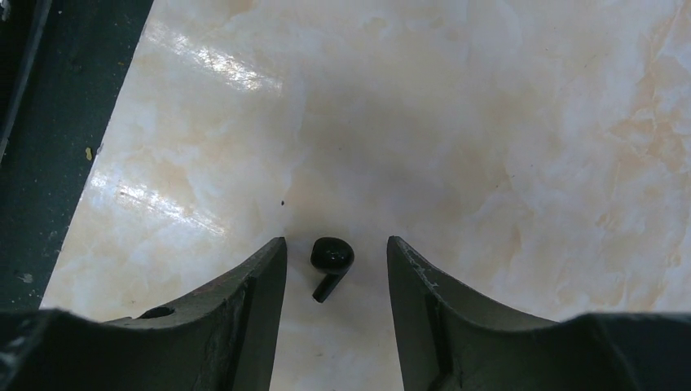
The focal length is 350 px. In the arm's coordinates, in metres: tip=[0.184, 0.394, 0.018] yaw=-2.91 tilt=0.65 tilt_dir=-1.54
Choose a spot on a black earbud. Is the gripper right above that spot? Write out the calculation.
Black earbud: pixel (332, 258)
Where the gripper would land: (334, 242)
Offset right in the picture ≈ -0.001 m
Offset up in the picture ≈ -0.008 m
Picture right, in the arm's axes = (cos(yaw), sin(yaw)) = (cos(-2.91), sin(-2.91)) = (-0.973, -0.230)
Picture up, in the arm's axes = (-sin(yaw), cos(yaw)) = (0.230, -0.973)
Move = offset right × picture right + offset up × picture up = -0.001 × (-0.973, -0.230) + (-0.008) × (0.230, -0.973) = (-0.001, 0.008) m
New position = tip + move = (0.184, 0.394) + (-0.001, 0.008) = (0.183, 0.402) m
Distance to move = √((-0.001)² + 0.008²) = 0.008 m
Lined up (within 0.02 m)? 0.008 < 0.02, so yes
